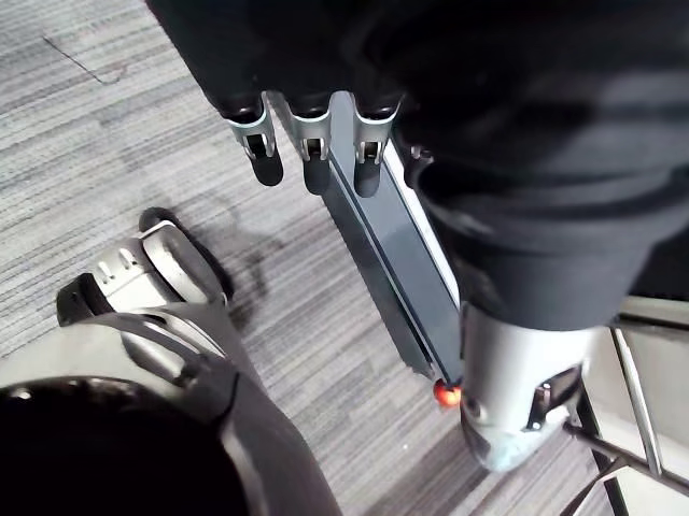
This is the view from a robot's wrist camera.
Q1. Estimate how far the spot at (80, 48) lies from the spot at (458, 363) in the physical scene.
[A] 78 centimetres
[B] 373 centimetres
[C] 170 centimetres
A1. [A]

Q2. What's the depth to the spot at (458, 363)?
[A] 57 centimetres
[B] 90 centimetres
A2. [A]

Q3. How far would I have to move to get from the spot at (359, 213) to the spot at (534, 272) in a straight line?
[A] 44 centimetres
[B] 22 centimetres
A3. [A]

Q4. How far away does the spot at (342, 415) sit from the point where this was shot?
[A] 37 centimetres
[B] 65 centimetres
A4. [B]

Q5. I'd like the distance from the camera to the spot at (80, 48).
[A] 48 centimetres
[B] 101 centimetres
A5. [A]

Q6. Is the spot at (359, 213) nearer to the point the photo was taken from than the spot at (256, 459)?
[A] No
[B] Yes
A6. [A]

